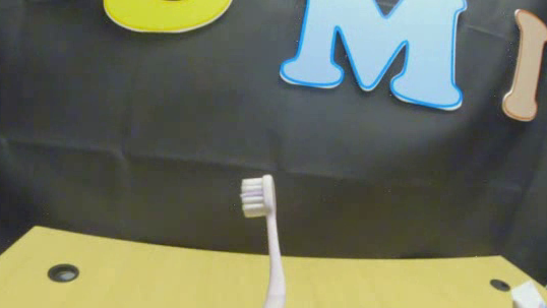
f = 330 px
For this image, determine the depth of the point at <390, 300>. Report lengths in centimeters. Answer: It's roughly 47.9 cm from the lens.
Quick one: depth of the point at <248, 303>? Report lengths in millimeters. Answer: 438 mm from the camera.
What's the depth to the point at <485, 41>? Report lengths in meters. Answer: 0.627 m.
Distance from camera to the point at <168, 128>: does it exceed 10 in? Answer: yes
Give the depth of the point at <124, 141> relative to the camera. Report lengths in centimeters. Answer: Around 59.5 cm.
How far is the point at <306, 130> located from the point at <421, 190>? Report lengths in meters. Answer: 0.312 m
